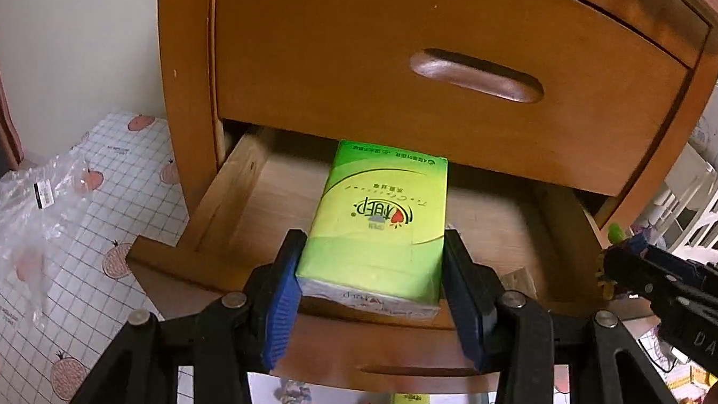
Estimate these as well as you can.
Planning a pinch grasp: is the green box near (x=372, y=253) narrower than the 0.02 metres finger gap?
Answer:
No
